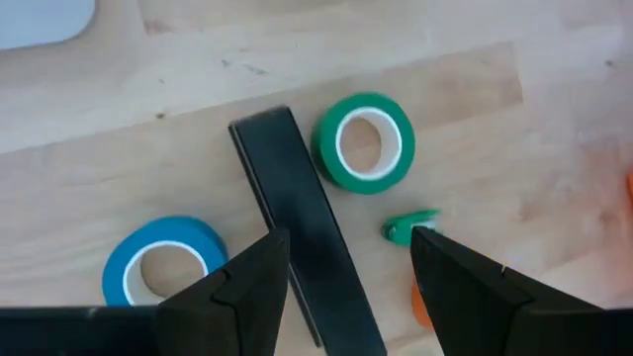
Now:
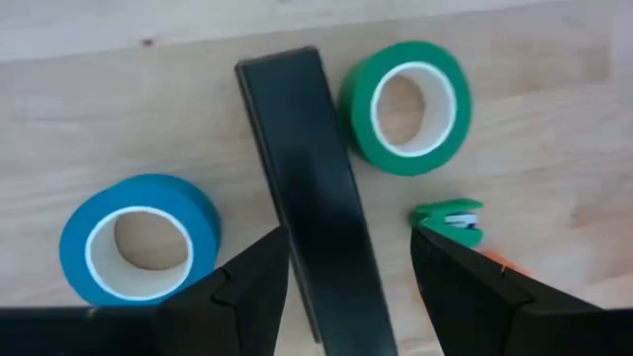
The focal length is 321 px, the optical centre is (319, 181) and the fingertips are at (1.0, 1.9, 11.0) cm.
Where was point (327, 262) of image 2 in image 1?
[319, 276]
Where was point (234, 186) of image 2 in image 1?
[235, 219]
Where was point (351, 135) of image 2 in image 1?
[323, 169]
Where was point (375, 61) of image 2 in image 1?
[334, 110]
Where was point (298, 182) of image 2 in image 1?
[287, 211]
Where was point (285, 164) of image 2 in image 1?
[275, 198]
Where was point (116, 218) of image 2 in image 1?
[145, 252]
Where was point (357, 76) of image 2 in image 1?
[322, 123]
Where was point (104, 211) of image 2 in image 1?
[136, 248]
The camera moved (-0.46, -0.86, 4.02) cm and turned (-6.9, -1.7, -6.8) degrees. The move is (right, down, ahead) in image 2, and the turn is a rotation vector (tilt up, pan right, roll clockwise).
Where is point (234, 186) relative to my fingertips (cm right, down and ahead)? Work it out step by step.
Match in image 1: (235, 219)
Lens distortion: small
Without the rotation = (235, 219) rotated by (6.9, 1.7, 6.8) degrees = (244, 171)
Shift in y = 171 − 186 = -15 px
Pixels from centre = 171 − 181 = -10 px
Depth = (focal length × move down − pixels from centre × move ahead) / shift = (321 × (-0.86) − (-10) × 4.02) / (-15) = (-276.06 − (-40.2)) / (-15) = -235.86 / (-15) = 15.7 cm
Right of the camera = (x − centre x) × depth / focal length = (234 − 319) × 15.7 / 321 = -4.2 cm
Down from the camera = (y − centre y) × depth / focal length = (186 − 181) × 15.7 / 321 = 0.2 cm
Offset = (right, down, depth) − fingertips = (-4.2, 0.2, 15.7) − (1.0, 1.9, 11.0) = (-5.2, -1.7, 4.7) cm
Between the fingers? no
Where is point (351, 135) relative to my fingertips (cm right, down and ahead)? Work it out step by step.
Match in image 1: (323, 169)
Lens distortion: small
Without the rotation = (323, 169) rotated by (6.9, 1.7, 6.8) degrees = (336, 131)
Shift in x = 336 − 351 = -15 px
Pixels from centre = 336 − 319 = 17 px
Depth = (focal length × move right − pixels from centre × move ahead) / shift = (321 × (-0.46) − 17 × 4.02) / (-15) = (-147.66 − 68.34) / (-15) = -216 / (-15) = 14.4 cm
Right of the camera = (x − centre x) × depth / focal length = (351 − 319) × 14.4 / 321 = 1.4 cm
Down from the camera = (y − centre y) × depth / focal length = (135 − 181) × 14.4 / 321 = -2.1 cm
Offset = (right, down, depth) − fingertips = (1.4, -2.1, 14.4) − (1.0, 1.9, 11.0) = (0.4, -4.0, 3.4) cm
Between the fingers? no
